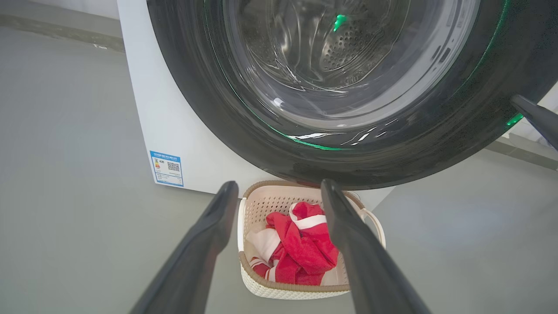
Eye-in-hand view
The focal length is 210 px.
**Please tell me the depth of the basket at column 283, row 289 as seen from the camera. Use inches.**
About 12.5 inches.

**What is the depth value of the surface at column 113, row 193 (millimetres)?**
Depth: 511 millimetres.

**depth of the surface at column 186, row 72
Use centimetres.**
The camera is 30.9 centimetres from the surface at column 186, row 72.

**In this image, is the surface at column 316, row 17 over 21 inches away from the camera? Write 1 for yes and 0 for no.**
0

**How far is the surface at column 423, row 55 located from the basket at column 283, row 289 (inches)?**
roughly 16.3 inches

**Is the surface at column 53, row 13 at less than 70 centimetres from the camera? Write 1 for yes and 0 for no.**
0

